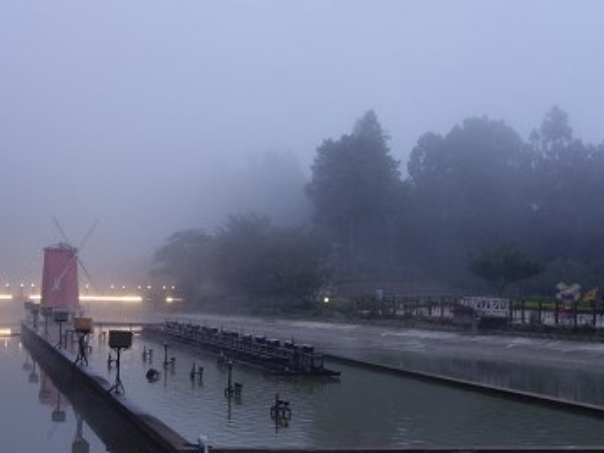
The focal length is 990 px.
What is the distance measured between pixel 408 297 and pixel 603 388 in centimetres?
3602

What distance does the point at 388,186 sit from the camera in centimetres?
7529

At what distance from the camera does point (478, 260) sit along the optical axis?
1829 inches

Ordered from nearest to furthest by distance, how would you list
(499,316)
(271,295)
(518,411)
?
(518,411), (499,316), (271,295)

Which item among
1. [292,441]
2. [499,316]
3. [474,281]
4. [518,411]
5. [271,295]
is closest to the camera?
[292,441]

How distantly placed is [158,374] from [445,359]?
9.78 meters

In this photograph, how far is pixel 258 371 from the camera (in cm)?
1916

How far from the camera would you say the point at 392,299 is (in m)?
49.9

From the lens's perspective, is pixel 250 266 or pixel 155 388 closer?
pixel 155 388

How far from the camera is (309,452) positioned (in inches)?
344

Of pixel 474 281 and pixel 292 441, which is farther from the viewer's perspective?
pixel 474 281

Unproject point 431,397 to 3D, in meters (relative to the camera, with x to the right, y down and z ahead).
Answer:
(1.88, 2.55, 15.02)

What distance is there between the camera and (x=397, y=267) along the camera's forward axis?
7777cm

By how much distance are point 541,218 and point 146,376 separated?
193 feet

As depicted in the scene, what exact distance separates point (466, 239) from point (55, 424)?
65377 millimetres

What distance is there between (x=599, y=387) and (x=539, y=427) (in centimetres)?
723

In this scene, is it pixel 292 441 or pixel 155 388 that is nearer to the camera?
pixel 292 441

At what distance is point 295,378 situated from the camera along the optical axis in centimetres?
1756

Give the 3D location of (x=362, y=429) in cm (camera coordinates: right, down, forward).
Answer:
(67, 232, 1146)

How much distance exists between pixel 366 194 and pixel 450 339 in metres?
41.6

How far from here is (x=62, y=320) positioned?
2520 cm

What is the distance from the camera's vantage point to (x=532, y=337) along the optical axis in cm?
3054

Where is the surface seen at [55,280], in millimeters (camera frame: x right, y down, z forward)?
(-10471, 2278, 41025)
